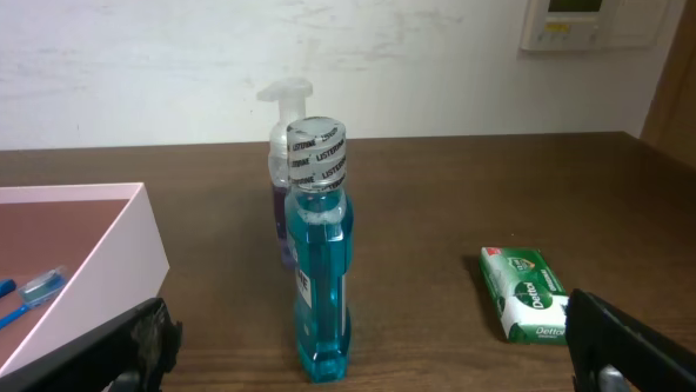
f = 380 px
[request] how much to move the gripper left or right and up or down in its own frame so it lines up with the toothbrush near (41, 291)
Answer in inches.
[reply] Left by 10.3 inches; down by 5.7 inches
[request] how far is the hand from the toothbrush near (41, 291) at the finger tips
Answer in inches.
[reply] About 13.6 inches
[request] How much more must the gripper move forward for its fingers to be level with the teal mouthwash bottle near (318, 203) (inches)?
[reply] About 4.3 inches
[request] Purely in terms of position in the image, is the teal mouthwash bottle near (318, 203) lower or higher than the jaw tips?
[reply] Higher
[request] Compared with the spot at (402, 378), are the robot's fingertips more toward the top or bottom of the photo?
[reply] Top
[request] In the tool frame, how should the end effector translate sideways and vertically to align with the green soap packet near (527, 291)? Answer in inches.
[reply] Right by 5.3 inches; down by 5.1 inches
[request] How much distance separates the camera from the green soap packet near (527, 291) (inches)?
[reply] About 11.6 inches
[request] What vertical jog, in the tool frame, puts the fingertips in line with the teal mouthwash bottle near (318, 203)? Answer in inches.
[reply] Down by 1.0 inches
